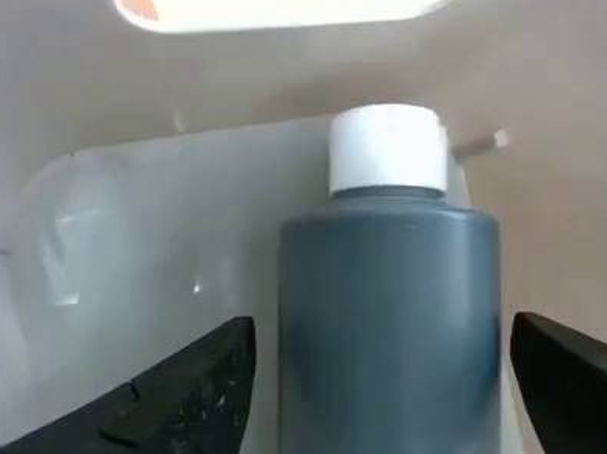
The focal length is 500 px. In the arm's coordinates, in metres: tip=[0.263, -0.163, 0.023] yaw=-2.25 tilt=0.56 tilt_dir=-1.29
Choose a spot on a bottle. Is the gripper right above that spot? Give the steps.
Bottle: pixel (389, 286)
Going straight down, the gripper lands at: (396, 341)
Offset right in the image ≈ -0.012 m
Offset up in the image ≈ 0.011 m
Image right, in the arm's axes = (cos(yaw), sin(yaw)) = (cos(-2.25), sin(-2.25)) = (-0.628, -0.778)
Image up, in the arm's axes = (-sin(yaw), cos(yaw)) = (0.778, -0.628)
Move = offset right * image right + offset up * image up = -0.012 * (-0.628, -0.778) + 0.011 * (0.778, -0.628) = (0.016, 0.002) m
Goal = tip + move = (0.263, -0.163) + (0.016, 0.002) = (0.279, -0.161) m
Distance to move = sqrt(0.016^2 + 0.002^2) = 0.016 m
Lined up (within 0.02 m)? 0.016 < 0.02, so yes
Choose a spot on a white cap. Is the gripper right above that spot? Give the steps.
White cap: pixel (389, 148)
Going straight down, the gripper lands at: (396, 341)
Offset right in the image ≈ -0.011 m
Offset up in the image ≈ 0.036 m
Image right, in the arm's axes = (cos(yaw), sin(yaw)) = (cos(-2.25), sin(-2.25)) = (-0.628, -0.778)
Image up, in the arm's axes = (-sin(yaw), cos(yaw)) = (0.778, -0.628)
Move = offset right * image right + offset up * image up = -0.011 * (-0.628, -0.778) + 0.036 * (0.778, -0.628) = (0.035, -0.014) m
Goal = tip + move = (0.263, -0.163) + (0.035, -0.014) = (0.298, -0.177) m
Distance to move = sqrt(0.035^2 + (-0.014)^2) = 0.038 m
Lined up (within 0.02 m)? 0.038 >= 0.02, so no
